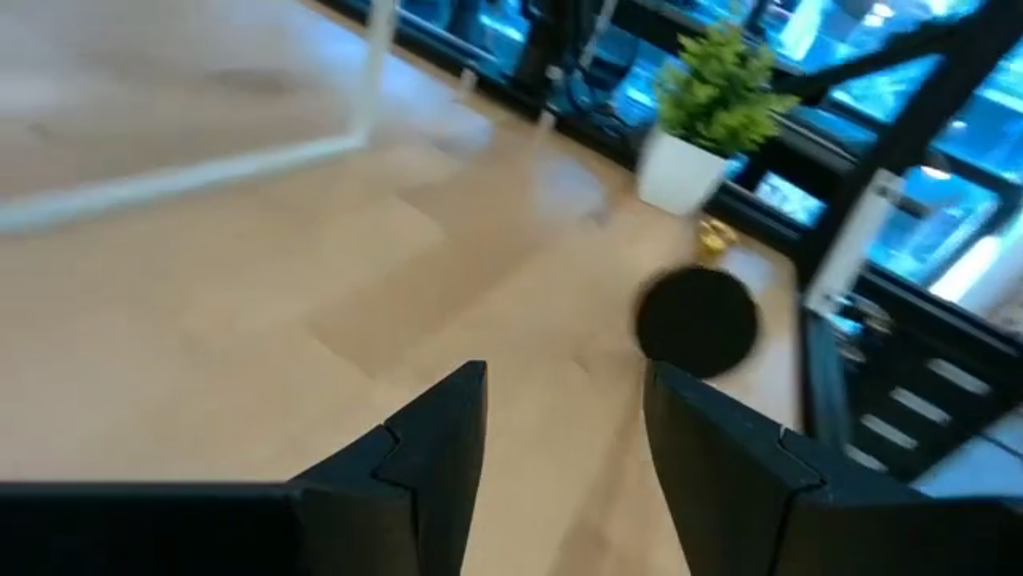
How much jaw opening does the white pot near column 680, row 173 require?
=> about 7cm
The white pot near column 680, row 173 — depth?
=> about 48cm
